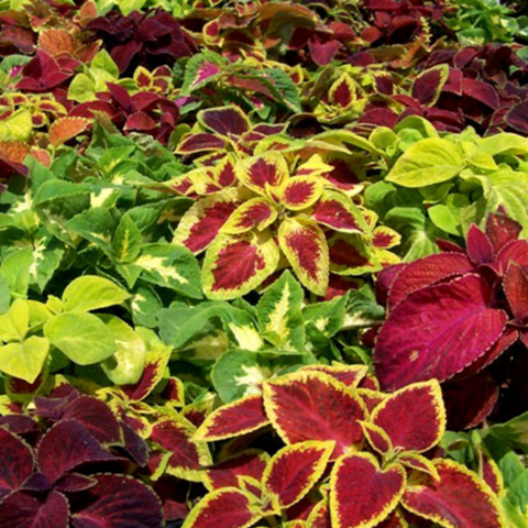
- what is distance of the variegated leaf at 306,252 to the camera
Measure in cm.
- 119.3 cm.
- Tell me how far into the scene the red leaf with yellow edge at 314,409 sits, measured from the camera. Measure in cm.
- 103.9 cm.
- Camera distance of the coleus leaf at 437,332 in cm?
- 108.1 cm.
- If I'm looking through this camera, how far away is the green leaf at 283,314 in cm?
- 114.0 cm.
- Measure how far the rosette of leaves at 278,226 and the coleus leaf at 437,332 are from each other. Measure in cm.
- 21.9 cm.
